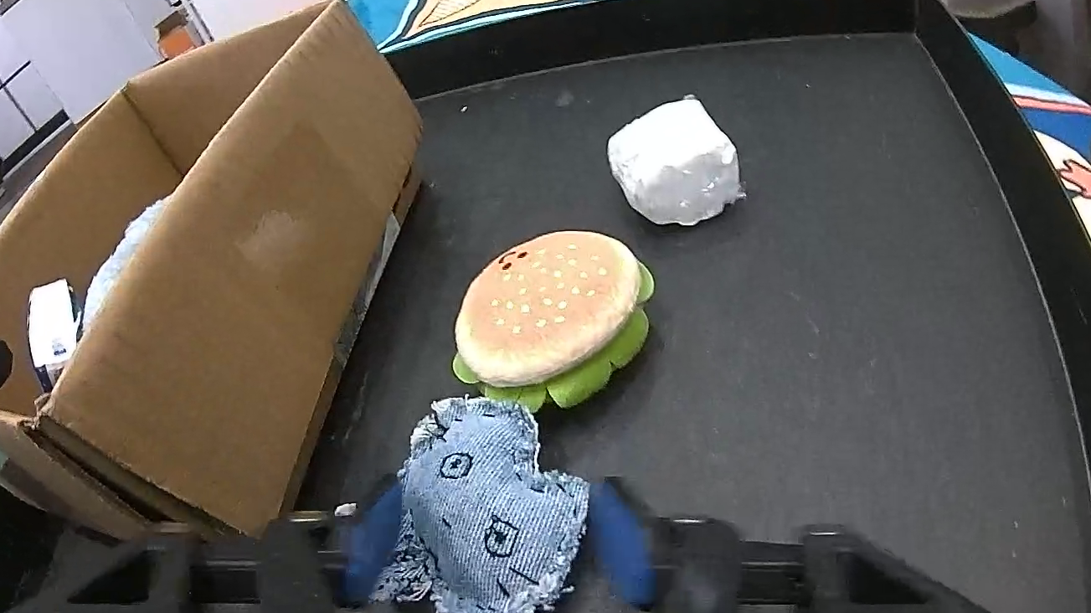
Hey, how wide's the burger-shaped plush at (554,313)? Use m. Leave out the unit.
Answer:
0.055
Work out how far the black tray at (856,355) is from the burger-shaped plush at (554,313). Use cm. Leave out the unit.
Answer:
9.2
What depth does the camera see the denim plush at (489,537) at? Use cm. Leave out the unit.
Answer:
14.7
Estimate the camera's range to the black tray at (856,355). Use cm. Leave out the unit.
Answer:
16.4
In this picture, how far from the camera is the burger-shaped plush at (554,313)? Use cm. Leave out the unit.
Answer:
17.1
